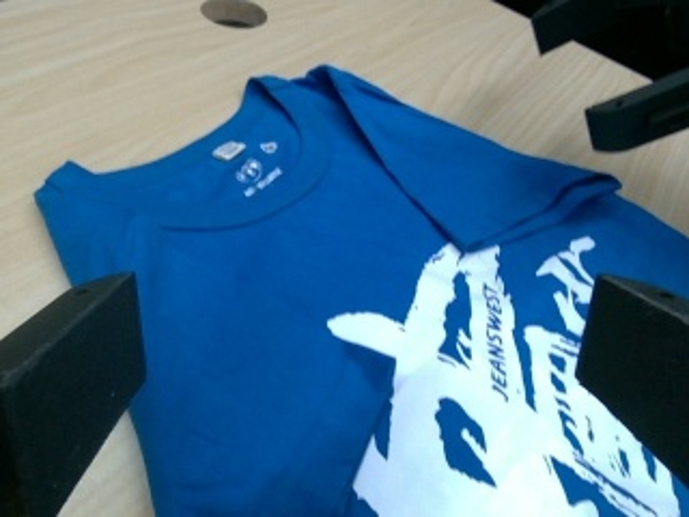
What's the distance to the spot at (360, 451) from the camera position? Roughly 160 millimetres
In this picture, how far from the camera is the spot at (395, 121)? Roughly 280 millimetres
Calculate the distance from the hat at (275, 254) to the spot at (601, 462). Hat not found
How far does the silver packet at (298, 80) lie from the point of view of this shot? Not in view
